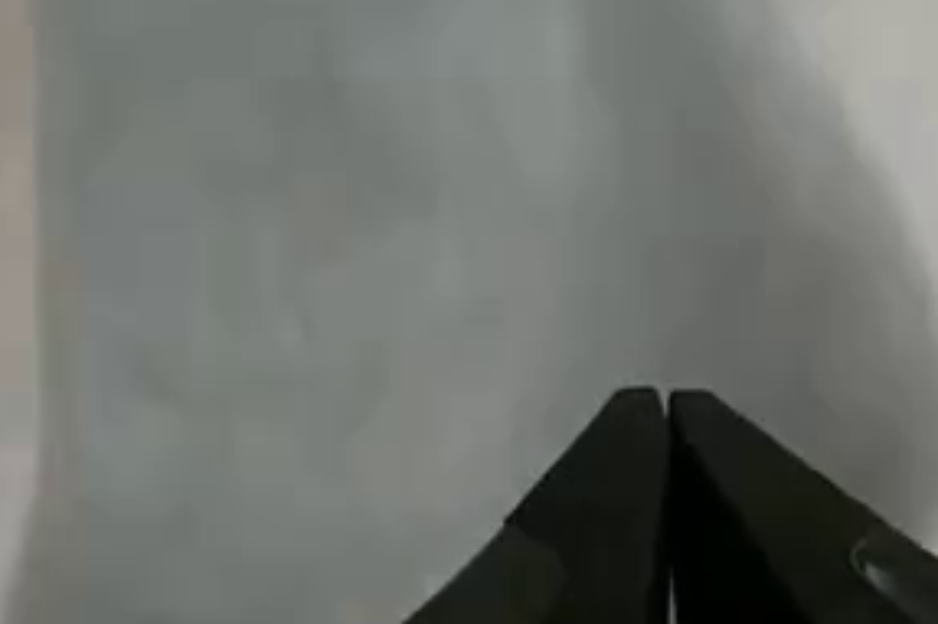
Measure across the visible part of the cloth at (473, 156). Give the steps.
Actual size ≈ 14.1 cm
Edge pixels: (40, 156), (861, 156)
Size in the image = 861 − 40 = 821 px
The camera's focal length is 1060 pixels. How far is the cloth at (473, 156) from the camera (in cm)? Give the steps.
Distance from the camera = focal length × actual size ÷ size in the image = 1060 × 14.1 ÷ 821 = 18.2 cm
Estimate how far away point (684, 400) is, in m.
0.102
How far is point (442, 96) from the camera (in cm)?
18.5
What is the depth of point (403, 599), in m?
0.158
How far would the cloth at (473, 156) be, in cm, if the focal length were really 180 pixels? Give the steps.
Distance from the camera = focal length × actual size ÷ size in the image = 180 × 14.1 ÷ 821 = 3.1 cm
